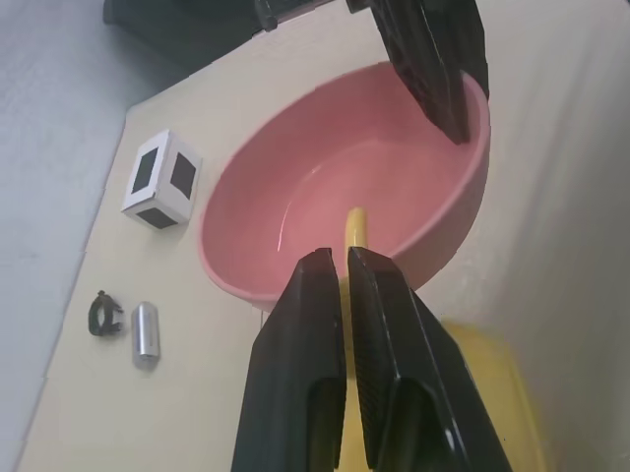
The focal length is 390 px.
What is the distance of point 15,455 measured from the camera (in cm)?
53.4

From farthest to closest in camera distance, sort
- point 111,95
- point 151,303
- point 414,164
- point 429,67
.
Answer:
1. point 111,95
2. point 151,303
3. point 414,164
4. point 429,67

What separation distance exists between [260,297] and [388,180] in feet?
0.310

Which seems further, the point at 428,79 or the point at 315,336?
the point at 428,79

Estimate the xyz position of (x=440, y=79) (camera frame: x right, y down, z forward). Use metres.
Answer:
(0.045, -0.057, 0.136)

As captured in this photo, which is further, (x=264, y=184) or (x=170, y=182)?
(x=170, y=182)

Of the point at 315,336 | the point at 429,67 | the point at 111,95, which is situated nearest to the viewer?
the point at 315,336

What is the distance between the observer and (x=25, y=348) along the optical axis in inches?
22.58

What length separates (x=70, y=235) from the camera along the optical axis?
0.684 m

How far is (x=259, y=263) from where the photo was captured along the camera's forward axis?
19.1cm

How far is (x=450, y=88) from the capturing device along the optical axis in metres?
0.136

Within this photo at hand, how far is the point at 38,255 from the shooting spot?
2.060 ft

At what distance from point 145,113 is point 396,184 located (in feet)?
2.621

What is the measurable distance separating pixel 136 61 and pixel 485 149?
3.349 feet

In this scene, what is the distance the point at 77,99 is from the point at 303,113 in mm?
763

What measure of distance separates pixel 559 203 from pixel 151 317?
450 mm

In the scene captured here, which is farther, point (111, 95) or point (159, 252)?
point (111, 95)

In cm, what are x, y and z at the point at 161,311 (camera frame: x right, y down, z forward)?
(-19.4, 9.3, 49.1)

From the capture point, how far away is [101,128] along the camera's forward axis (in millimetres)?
801

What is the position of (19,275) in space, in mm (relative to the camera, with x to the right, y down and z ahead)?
(-460, 58, 593)

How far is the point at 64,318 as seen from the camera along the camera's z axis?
0.628 metres

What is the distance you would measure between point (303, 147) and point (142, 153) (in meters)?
0.446

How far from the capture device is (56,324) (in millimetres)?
618
